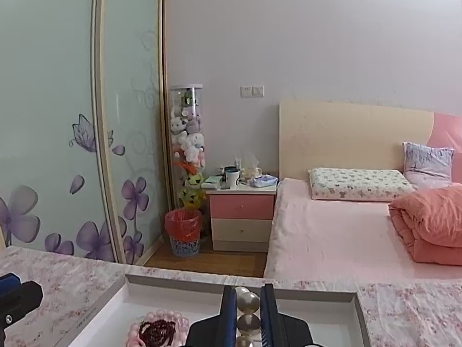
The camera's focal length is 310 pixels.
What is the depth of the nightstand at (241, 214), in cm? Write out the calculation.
Physical span ~ 46.7 cm
Edges: (241, 184), (241, 251)
Apparent span = 251 - 184 = 67 px
Depth = focal length * physical span / apparent span = 310 * 46.7 / 67 = 216.1 cm
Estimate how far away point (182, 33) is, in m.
2.04
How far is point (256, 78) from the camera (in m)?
2.10
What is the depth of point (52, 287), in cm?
43.2
